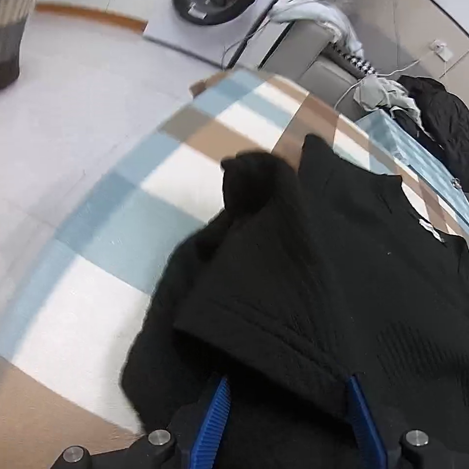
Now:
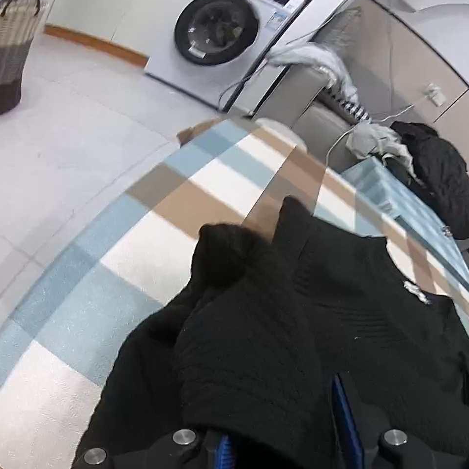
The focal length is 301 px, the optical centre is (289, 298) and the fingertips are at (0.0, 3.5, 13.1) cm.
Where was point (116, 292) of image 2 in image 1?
[160, 209]
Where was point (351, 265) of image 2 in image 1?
[370, 200]
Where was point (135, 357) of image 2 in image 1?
[182, 267]
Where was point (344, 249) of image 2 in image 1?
[363, 184]
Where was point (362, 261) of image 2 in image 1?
[380, 197]
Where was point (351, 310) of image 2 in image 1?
[371, 239]
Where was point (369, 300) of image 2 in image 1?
[387, 232]
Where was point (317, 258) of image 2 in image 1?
[341, 187]
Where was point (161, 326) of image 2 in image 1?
[204, 240]
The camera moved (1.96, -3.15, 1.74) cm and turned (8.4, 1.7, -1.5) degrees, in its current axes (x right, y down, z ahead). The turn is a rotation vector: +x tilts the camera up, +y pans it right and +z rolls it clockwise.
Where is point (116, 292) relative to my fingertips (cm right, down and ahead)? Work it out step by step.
In image 1: (160, 209)
Lens distortion: too large to triangulate
Depth: about 17.4 cm
Right of the camera: about -11.4 cm
Down from the camera: about -0.4 cm
Offset = (right, down, depth) - fingertips = (-11.4, -0.4, 17.4) - (0.0, 3.5, 13.1) = (-11.4, -3.9, 4.3) cm
Would the fingertips close on that exact spot? no
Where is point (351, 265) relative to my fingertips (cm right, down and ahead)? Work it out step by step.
In image 1: (370, 200)
Lens distortion: too large to triangulate
Depth: about 33.9 cm
Right of the camera = (x - centre x) * depth / focal length = (351 - 289) * 33.9 / 301 = 7.0 cm
Down from the camera = (y - centre y) * depth / focal length = (265 - 298) * 33.9 / 301 = -3.7 cm
Offset = (right, down, depth) - fingertips = (7.0, -3.7, 33.9) - (0.0, 3.5, 13.1) = (7.0, -7.2, 20.8) cm
Would the fingertips close on that exact spot? no
